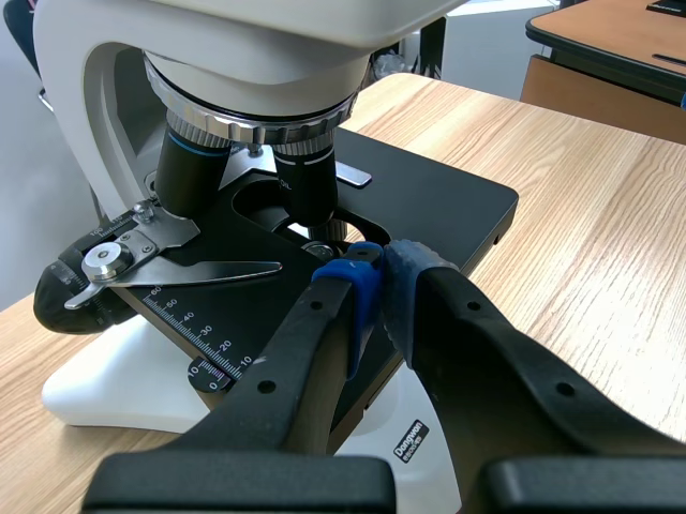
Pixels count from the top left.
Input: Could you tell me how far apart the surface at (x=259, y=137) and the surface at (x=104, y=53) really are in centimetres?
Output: Approx. 6.1 centimetres
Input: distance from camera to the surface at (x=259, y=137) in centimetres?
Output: Approx. 12.8 centimetres
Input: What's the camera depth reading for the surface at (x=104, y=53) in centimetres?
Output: Approx. 13.6 centimetres
